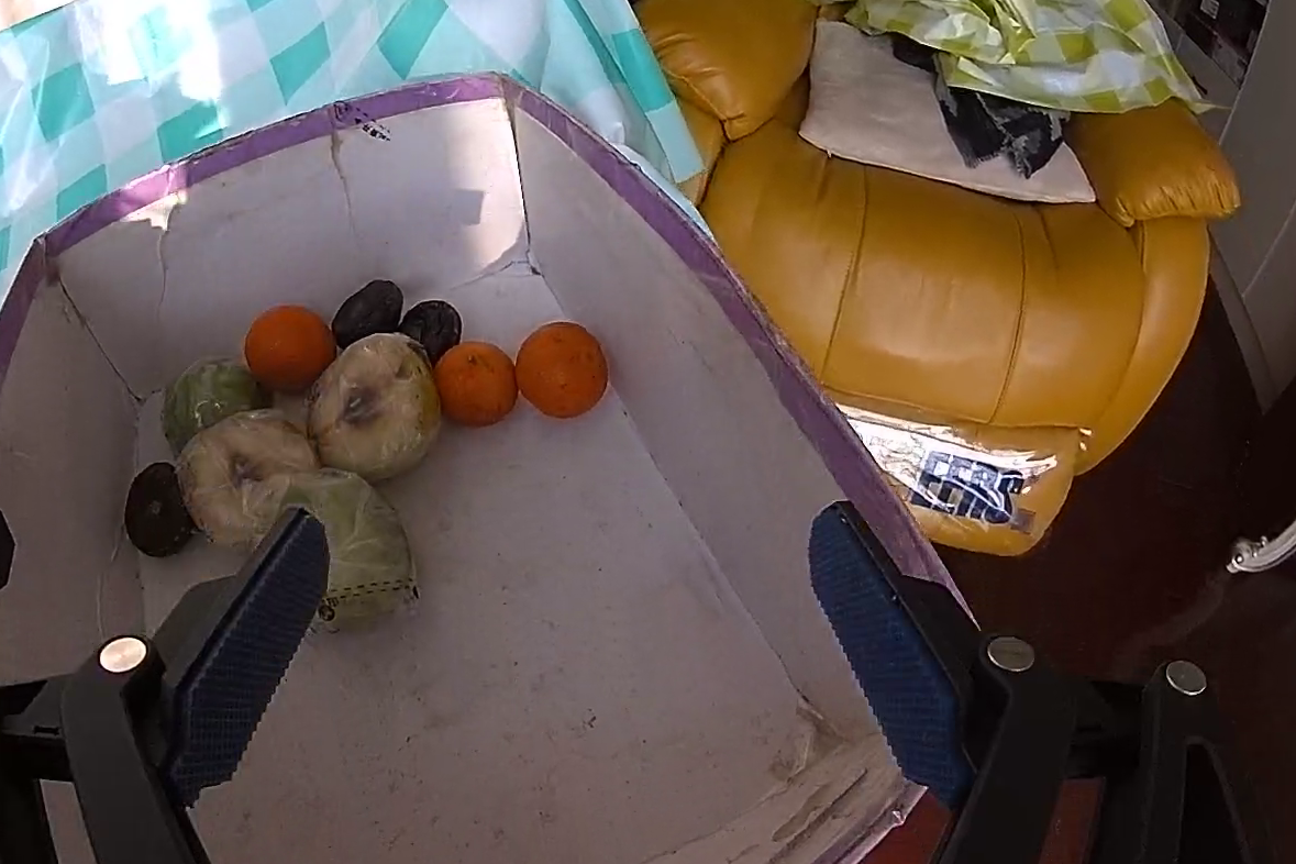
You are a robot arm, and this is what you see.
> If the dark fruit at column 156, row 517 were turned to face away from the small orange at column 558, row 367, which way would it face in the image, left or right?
left
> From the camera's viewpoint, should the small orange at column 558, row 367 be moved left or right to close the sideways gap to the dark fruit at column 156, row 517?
left
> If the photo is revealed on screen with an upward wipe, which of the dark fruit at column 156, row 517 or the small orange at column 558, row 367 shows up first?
the dark fruit
